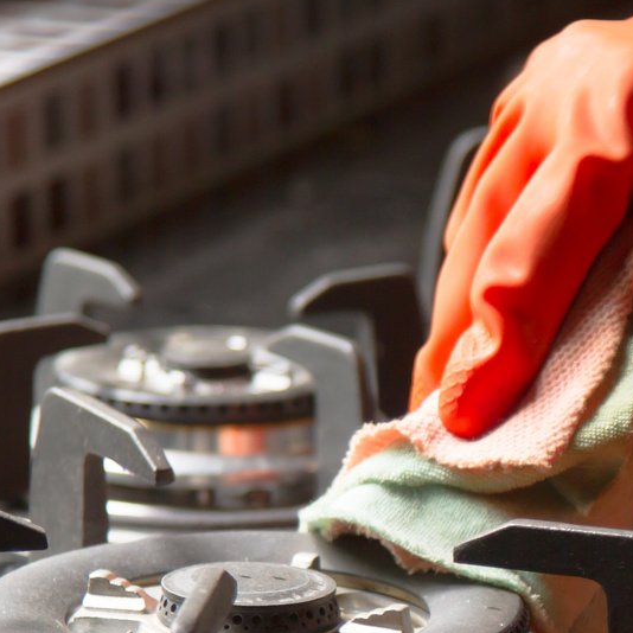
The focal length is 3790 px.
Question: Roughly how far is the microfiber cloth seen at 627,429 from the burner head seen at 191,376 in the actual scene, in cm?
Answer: Just about 22.3cm.

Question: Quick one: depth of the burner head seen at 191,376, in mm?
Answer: The depth is 1107mm.

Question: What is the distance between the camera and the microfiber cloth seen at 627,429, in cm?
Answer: Around 92.3cm.

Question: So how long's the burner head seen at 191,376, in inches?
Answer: It comes to about 3.0in.

